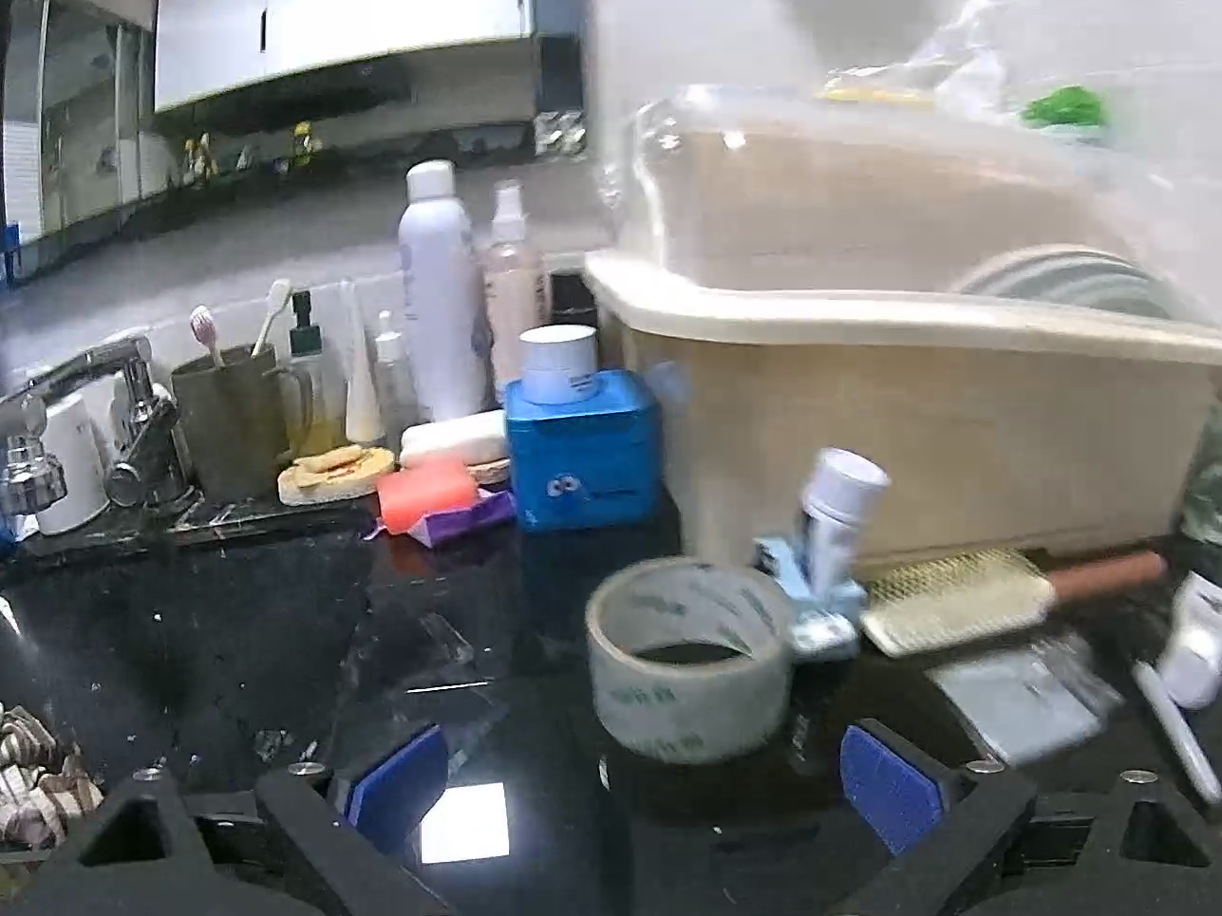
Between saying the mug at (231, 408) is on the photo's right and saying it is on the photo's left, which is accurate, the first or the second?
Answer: the second
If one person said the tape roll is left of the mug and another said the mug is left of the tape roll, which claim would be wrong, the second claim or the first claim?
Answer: the first claim
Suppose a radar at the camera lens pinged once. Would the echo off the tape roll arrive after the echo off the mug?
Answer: no
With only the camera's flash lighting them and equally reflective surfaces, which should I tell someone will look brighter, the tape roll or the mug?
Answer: the tape roll
